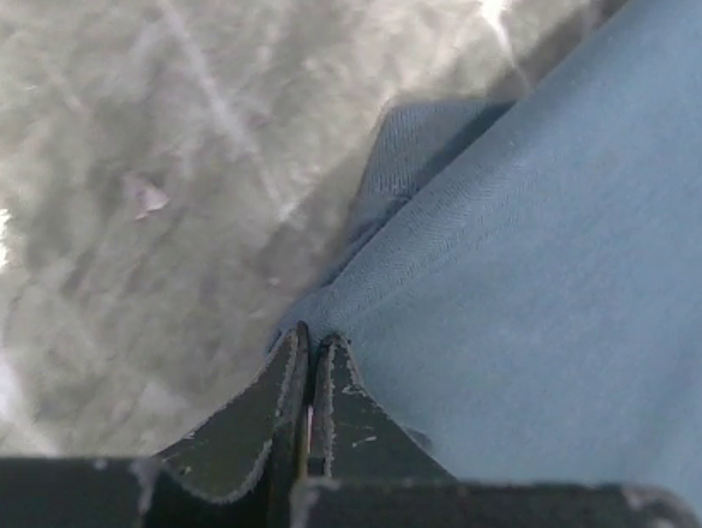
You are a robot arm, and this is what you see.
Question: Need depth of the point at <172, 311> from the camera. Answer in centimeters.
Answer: 15.6 cm

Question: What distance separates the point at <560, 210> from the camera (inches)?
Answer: 7.2 in

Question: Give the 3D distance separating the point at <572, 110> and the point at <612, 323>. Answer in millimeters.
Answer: 65 mm

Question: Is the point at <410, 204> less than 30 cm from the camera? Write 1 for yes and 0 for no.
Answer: 1

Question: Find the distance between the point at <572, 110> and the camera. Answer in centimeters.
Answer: 17.7 cm

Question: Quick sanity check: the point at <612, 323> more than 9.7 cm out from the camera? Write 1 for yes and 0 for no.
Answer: 1

